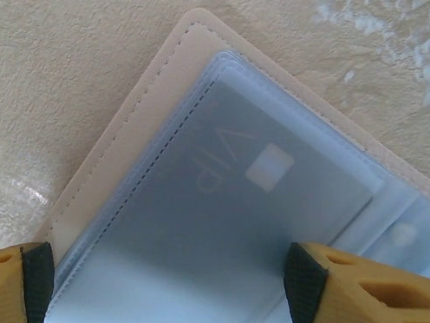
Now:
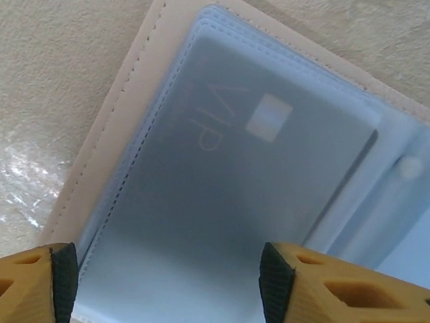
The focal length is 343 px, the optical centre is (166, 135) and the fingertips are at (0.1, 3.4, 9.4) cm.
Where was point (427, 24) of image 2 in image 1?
[425, 110]
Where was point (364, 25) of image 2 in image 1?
[361, 113]
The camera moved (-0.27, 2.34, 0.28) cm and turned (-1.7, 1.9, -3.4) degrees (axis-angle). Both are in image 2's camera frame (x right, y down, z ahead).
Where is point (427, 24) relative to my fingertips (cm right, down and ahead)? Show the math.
Match in image 1: (425, 110)
Lens distortion: small
With the camera's turn undone = (425, 110) rotated by (1.7, -1.9, 3.4) degrees = (409, 115)
Shift in y = 115 - 24 = 91 px
Pixels from centre = 115 - 135 = -20 px
Depth = (focal length · move down - pixels from centre · move ahead) / shift = (343 · 2.34 - (-20) · 0.28) / 91 = (802.62 - (-5.6)) / 91 = 808.22 / 91 = 8.9 cm
Right of the camera = (x - centre x) · depth / focal length = (427 - 166) · 8.9 / 343 = 6.8 cm
Down from the camera = (y - centre y) · depth / focal length = (24 - 135) · 8.9 / 343 = -2.9 cm
Offset = (right, down, depth) - fingertips = (6.8, -2.9, 8.9) - (0.1, 3.4, 9.4) = (6.7, -6.3, -0.5) cm
Is that point where the fingertips would close? no
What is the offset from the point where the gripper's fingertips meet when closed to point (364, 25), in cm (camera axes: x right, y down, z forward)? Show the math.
Match in image 1: (361, 113)
Lens distortion: small
With the camera's turn undone = (361, 113) rotated by (1.7, -1.9, 3.4) degrees = (348, 114)
Shift in y = 114 - 25 = 89 px
Pixels from centre = 114 - 135 = -21 px
Depth = (focal length · move down - pixels from centre · move ahead) / shift = (343 · 2.34 - (-21) · 0.28) / 89 = (802.62 - (-5.88)) / 89 = 808.5 / 89 = 9.1 cm
Right of the camera = (x - centre x) · depth / focal length = (364 - 166) · 9.1 / 343 = 5.3 cm
Down from the camera = (y - centre y) · depth / focal length = (25 - 135) · 9.1 / 343 = -2.9 cm
Offset = (right, down, depth) - fingertips = (5.3, -2.9, 9.1) - (0.1, 3.4, 9.4) = (5.2, -6.3, -0.3) cm
Is that point where the fingertips would close? no
